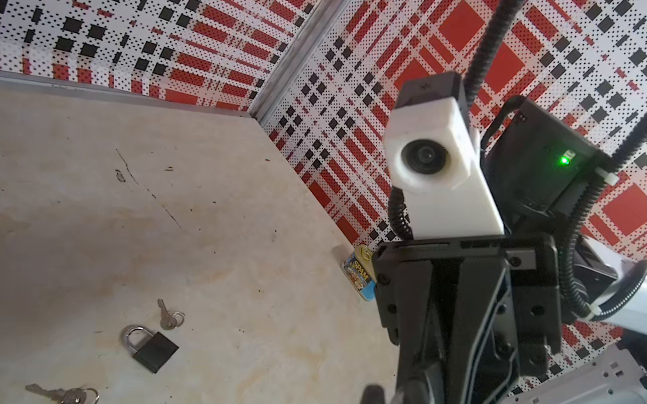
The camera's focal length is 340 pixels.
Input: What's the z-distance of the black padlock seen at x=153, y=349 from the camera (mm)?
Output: 403 mm
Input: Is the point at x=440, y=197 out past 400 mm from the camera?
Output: no
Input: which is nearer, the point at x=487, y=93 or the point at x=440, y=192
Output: the point at x=440, y=192
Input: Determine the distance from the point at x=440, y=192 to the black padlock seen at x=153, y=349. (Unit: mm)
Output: 369 mm
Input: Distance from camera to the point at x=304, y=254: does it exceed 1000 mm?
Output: no
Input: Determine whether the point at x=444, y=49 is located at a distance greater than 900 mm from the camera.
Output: no
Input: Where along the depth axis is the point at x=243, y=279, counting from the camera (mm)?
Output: 545 mm
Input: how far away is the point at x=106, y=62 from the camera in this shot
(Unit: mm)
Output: 661 mm
